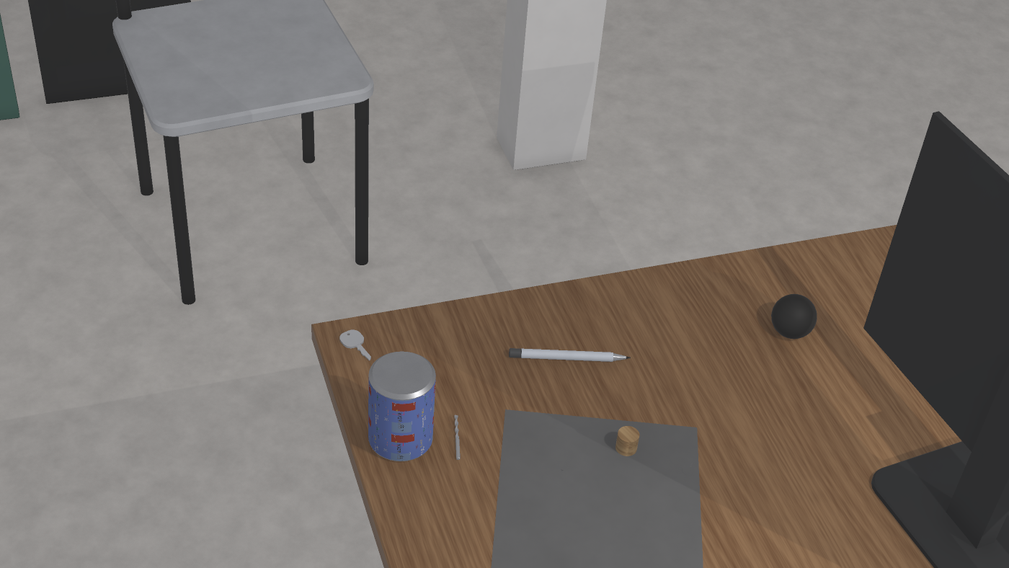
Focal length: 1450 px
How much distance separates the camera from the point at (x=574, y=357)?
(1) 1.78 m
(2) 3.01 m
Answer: (1) 1.78 m
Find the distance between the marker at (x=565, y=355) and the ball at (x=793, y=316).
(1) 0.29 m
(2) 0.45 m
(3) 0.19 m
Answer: (1) 0.29 m
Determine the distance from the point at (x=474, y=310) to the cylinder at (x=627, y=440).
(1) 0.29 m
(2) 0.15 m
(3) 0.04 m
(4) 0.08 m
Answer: (1) 0.29 m
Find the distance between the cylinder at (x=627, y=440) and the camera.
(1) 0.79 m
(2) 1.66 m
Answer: (2) 1.66 m
